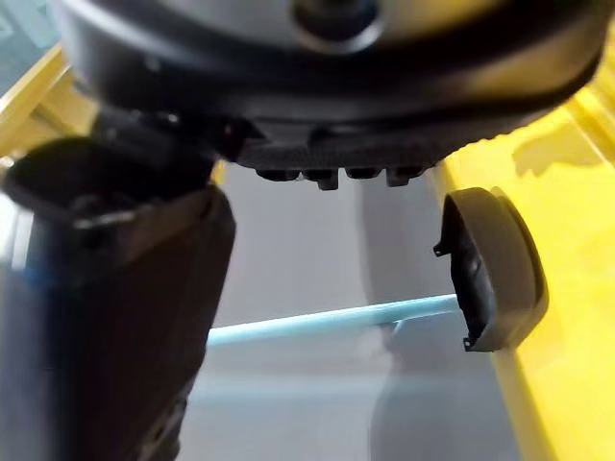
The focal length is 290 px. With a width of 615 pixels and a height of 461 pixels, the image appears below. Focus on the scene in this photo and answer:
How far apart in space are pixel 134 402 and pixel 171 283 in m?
0.024

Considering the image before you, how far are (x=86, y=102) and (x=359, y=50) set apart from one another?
37.6 cm

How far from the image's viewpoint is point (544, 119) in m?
0.153

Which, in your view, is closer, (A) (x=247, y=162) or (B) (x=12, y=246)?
(B) (x=12, y=246)

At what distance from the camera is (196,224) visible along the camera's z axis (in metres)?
0.058

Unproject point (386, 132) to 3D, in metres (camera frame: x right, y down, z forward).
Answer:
(0.014, -0.020, 0.056)

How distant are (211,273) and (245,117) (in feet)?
0.109

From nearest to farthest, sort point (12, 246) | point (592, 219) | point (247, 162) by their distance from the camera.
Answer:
1. point (12, 246)
2. point (247, 162)
3. point (592, 219)

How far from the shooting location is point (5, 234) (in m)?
0.039

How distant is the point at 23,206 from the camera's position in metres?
0.040

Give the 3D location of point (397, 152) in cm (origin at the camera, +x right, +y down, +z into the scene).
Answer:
(2.0, -1.9, 6.8)

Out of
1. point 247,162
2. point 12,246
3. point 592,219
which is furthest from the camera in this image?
point 592,219

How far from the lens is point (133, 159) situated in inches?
2.18

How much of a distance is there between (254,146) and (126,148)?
0.025m

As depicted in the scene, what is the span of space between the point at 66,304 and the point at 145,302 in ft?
0.038

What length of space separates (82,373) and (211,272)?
2.7 cm

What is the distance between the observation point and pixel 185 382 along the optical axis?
0.224ft

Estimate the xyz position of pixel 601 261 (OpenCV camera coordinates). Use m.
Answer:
(0.130, 0.012, 0.130)

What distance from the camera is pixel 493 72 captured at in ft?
0.153

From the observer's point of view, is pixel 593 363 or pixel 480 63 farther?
pixel 593 363

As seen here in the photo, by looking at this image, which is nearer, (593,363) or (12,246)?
(12,246)

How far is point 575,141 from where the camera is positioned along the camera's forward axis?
5.19 inches

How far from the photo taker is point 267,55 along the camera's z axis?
0.143ft
